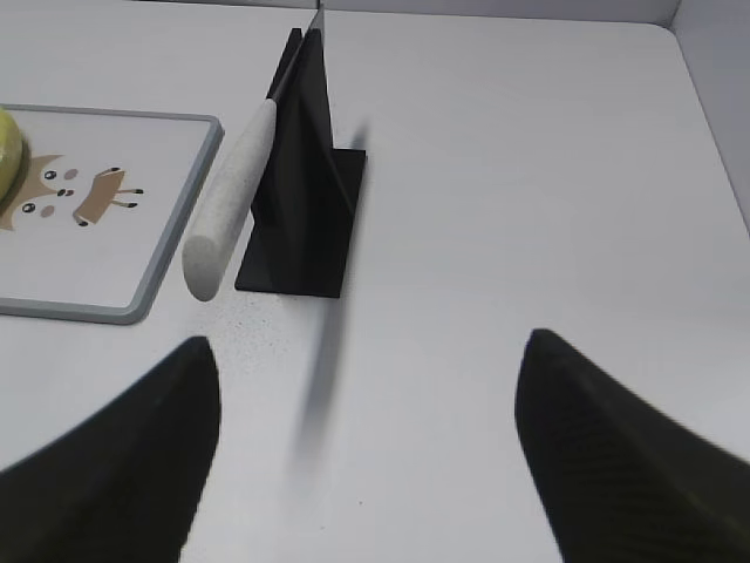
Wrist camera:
- required lateral move for the knife near x=229, y=194: left
- the stand near x=307, y=199 horizontal side vs hand: left
- forward reach from the fingertips to the stand near x=307, y=199: 11.9 inches
- remaining TCP advance to the knife near x=229, y=194: 6.7 inches
